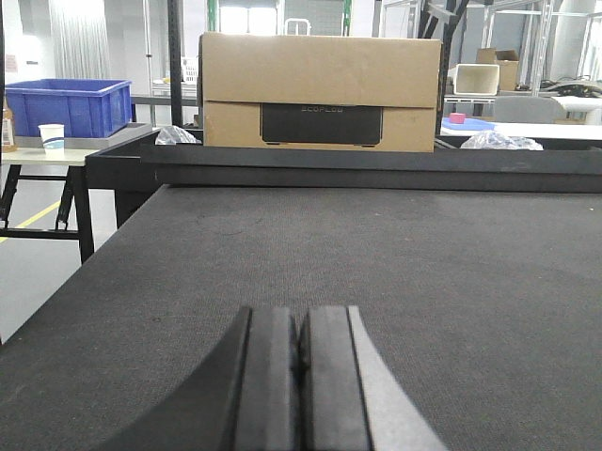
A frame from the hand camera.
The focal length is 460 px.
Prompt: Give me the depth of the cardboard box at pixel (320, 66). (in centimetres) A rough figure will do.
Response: 86 cm.

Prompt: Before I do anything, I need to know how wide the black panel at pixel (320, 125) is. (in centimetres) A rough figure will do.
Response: 7 cm.

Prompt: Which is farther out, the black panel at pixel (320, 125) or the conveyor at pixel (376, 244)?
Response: The black panel.

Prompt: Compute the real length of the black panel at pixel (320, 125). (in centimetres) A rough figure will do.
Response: 24 cm.

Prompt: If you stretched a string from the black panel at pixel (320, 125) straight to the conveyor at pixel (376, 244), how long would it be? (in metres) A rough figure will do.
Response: 0.33 m.

